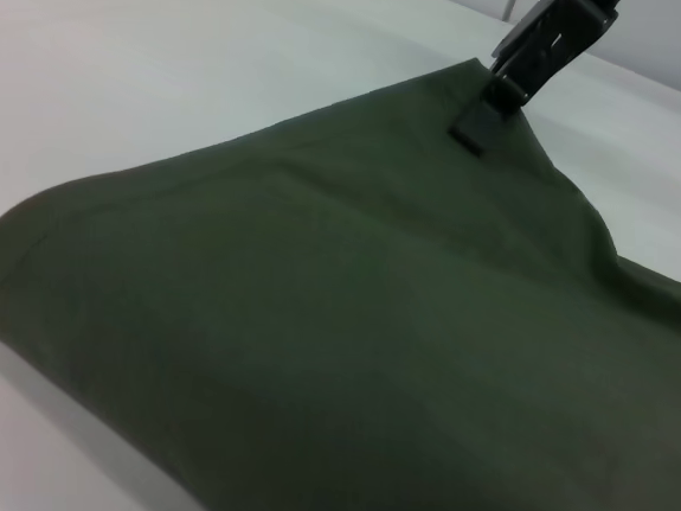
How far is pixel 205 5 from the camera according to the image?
1.882ft

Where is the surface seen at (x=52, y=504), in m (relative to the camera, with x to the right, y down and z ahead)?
(-0.077, 0.067, 0.195)

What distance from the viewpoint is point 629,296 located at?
0.35m

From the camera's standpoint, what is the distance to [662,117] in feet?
2.06

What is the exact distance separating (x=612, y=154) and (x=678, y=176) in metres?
0.05

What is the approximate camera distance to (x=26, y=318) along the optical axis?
228mm

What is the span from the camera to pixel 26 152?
332mm

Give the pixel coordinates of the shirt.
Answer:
[309,318]

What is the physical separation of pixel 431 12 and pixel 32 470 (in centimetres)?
63.3

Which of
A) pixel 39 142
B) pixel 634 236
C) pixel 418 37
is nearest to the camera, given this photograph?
pixel 39 142

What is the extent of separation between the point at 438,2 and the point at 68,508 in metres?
0.68

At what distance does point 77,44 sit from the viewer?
17.61 inches

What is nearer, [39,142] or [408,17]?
[39,142]

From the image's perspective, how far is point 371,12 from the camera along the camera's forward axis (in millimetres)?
676

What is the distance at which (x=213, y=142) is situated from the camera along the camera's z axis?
1.267 ft

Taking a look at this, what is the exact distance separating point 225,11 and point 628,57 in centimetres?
41.5

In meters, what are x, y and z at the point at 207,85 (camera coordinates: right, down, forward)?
(-0.082, -0.105, 0.447)

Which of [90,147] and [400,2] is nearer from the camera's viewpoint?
[90,147]
